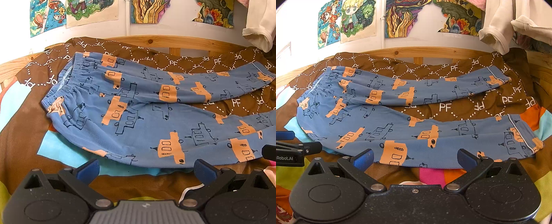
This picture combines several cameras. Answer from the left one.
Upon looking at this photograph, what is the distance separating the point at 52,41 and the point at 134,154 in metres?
0.728

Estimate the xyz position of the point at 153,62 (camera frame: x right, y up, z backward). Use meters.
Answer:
(0.054, 0.177, -0.506)

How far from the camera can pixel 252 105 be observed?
32.8 cm

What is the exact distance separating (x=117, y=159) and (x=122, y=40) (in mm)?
523

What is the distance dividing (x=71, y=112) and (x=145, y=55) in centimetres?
37.3

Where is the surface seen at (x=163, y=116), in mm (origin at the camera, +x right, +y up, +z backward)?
(55, -9, -311)

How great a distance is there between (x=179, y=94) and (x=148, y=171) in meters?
0.205

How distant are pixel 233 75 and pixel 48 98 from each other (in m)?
0.544

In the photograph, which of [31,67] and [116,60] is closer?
[31,67]

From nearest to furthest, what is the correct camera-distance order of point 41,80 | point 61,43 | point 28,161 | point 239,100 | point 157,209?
point 157,209 → point 28,161 → point 41,80 → point 239,100 → point 61,43

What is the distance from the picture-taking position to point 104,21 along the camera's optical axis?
57.7cm

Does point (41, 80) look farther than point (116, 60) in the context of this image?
No

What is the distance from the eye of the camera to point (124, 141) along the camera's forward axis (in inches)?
10.03

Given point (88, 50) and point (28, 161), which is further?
point (88, 50)

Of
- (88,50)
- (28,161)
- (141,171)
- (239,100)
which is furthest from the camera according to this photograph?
(88,50)

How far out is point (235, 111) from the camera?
32.8 cm

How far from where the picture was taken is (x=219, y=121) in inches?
11.93

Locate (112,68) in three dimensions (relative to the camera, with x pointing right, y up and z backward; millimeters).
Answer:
(-69, 117, -380)

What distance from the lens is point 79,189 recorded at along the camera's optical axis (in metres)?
0.064

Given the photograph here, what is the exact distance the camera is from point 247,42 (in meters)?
0.579

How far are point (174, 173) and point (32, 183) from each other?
0.593ft

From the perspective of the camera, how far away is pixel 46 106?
22.9 centimetres

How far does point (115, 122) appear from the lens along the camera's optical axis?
0.959 ft
